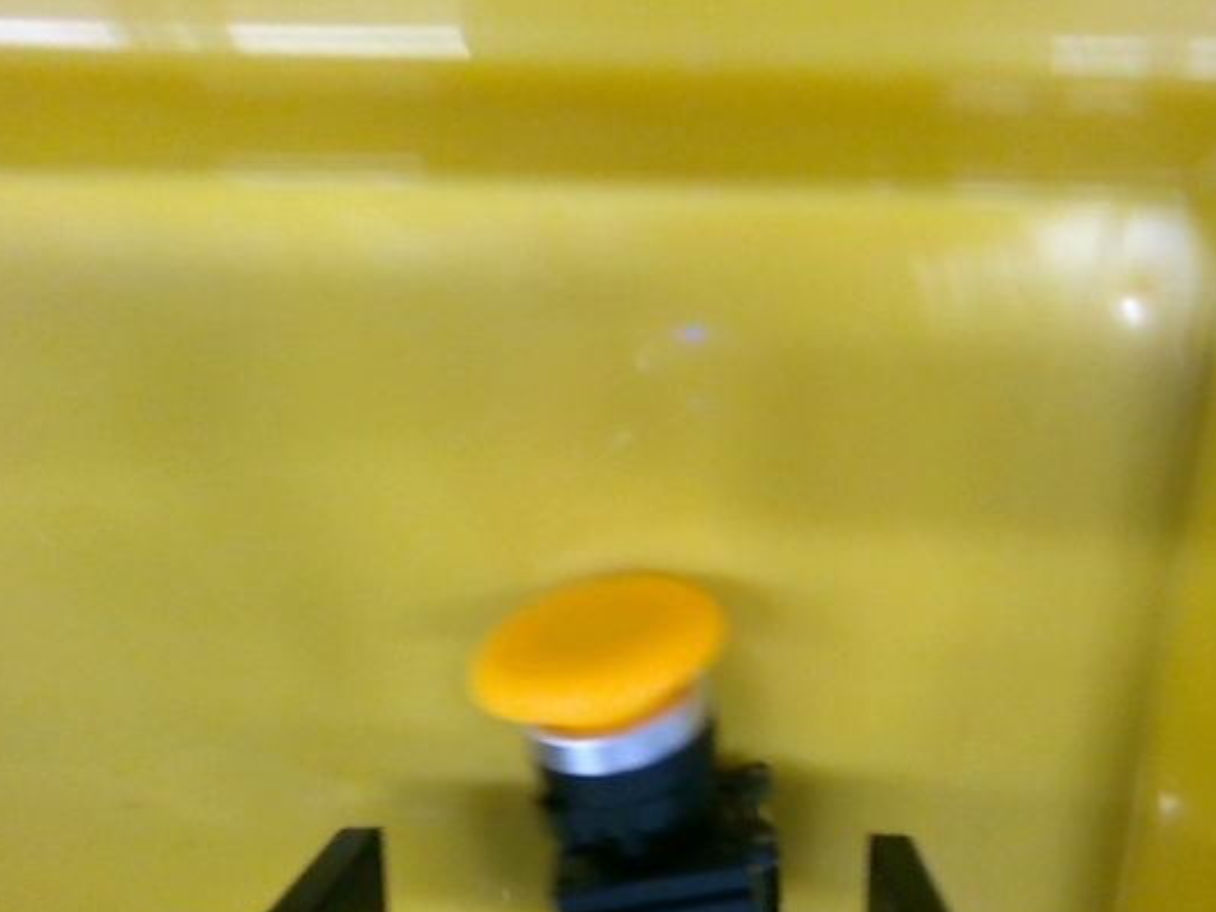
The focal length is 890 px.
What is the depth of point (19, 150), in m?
0.134
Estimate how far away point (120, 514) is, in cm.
15.5
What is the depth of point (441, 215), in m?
0.139
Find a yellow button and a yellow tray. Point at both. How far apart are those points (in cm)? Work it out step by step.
Yellow button: pixel (597, 657), depth ~ 13.0 cm
Yellow tray: pixel (966, 323), depth ~ 14.1 cm
Offset in the image plane ~ 7.7 cm
Depth offset = 14.1 - 13.0 = 1.1 cm
Straight-line distance = sqrt(offset in the image plane**2 + depth offset**2) = sqrt(7.7**2 + 1.1**2) = 7.8 cm
